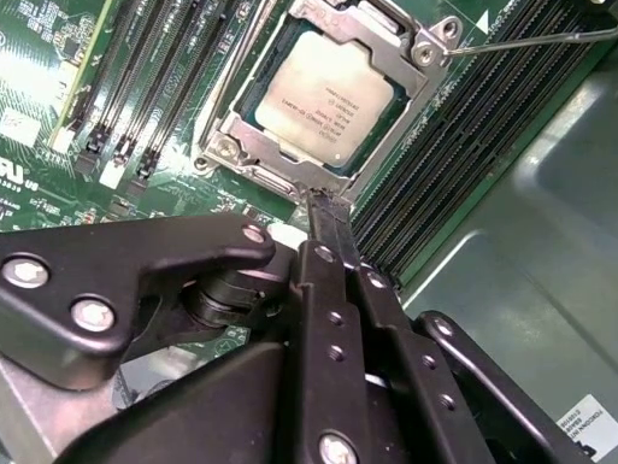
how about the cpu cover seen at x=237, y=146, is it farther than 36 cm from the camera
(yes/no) no
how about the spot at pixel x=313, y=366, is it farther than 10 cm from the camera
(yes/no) no
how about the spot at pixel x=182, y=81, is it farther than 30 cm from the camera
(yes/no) no
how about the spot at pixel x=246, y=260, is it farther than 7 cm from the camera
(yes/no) yes
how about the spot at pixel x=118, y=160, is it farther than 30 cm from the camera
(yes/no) no
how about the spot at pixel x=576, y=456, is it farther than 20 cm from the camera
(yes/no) no
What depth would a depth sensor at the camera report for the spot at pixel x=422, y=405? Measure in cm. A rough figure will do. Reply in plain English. Looking through the camera, the spot at pixel x=422, y=405 is about 8 cm away.
